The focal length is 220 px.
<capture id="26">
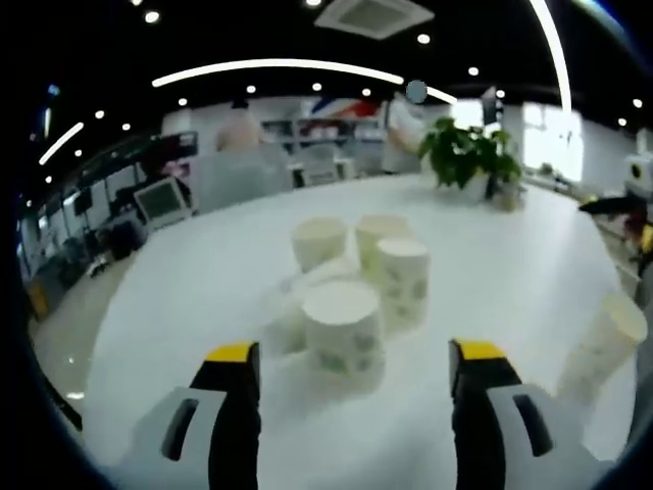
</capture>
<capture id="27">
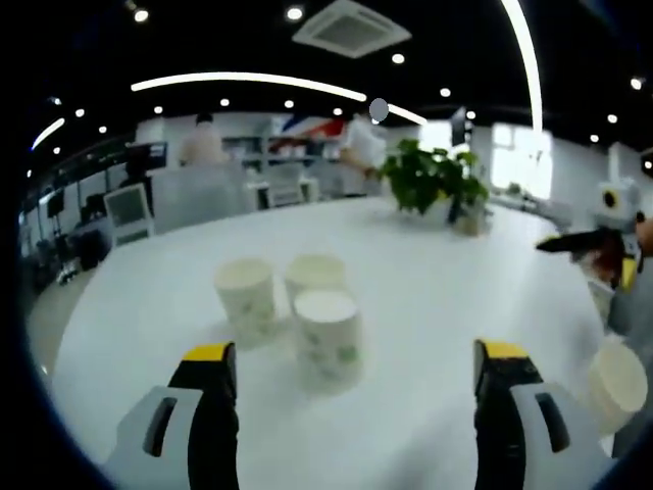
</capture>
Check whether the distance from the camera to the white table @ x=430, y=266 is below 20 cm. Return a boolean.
False
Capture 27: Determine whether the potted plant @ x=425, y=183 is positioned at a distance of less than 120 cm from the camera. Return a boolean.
True
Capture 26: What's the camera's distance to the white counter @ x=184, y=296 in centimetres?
26.7 cm, roughly.
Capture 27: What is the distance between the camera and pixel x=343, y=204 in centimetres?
107.3 cm.
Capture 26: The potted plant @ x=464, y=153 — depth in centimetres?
Somewhere near 55.6 cm.
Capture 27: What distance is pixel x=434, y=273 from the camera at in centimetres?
I'd estimate 39.5 cm.
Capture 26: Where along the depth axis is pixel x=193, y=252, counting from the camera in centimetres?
Its depth is about 41.7 cm.
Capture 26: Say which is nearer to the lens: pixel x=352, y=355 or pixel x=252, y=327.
Pixel x=352, y=355, it seems.
